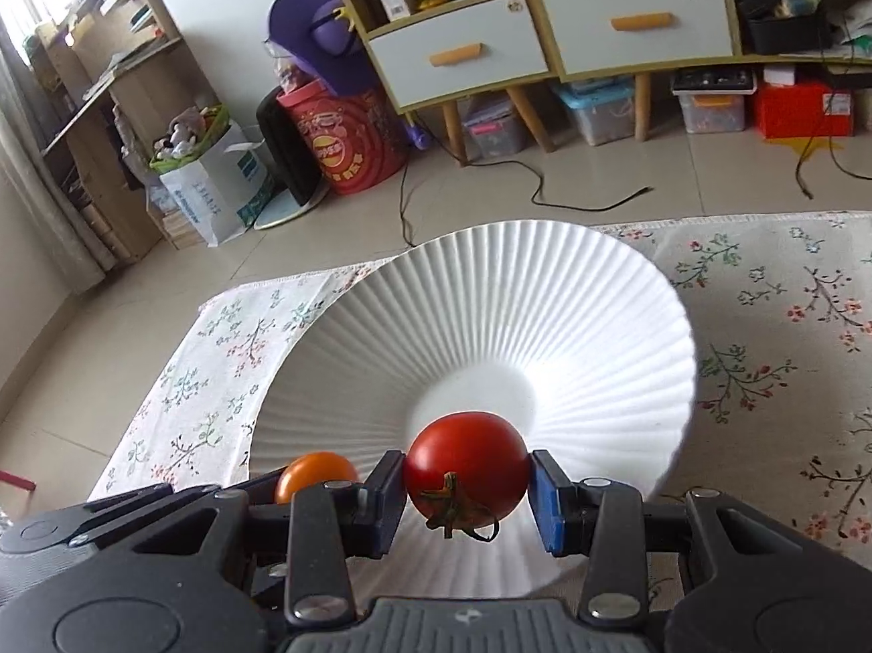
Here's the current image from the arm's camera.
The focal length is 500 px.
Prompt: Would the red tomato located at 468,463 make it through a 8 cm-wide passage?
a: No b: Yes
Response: b: Yes

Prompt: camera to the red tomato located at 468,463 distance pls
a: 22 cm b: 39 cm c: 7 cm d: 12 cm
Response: d: 12 cm

